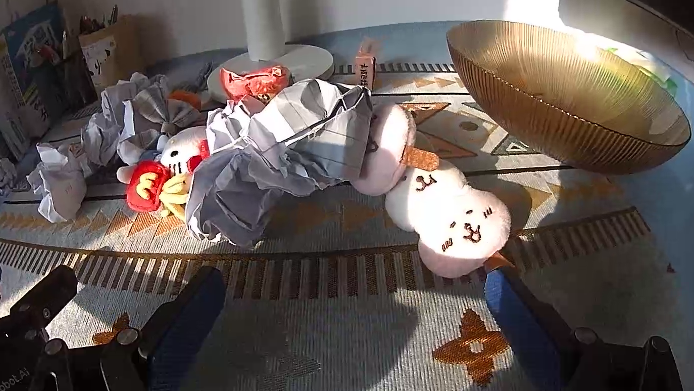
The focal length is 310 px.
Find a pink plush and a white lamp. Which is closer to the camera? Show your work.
Pink plush: pixel (393, 129), depth ~ 17.1 cm
White lamp: pixel (305, 61), depth ~ 35.8 cm
Compare the depths: 17.1 < 35.8
Closer: pink plush
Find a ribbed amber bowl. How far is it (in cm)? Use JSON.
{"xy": [564, 95], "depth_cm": 30.1}
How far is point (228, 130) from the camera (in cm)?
19.3
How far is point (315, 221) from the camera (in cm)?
19.6
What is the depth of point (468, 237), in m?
0.15
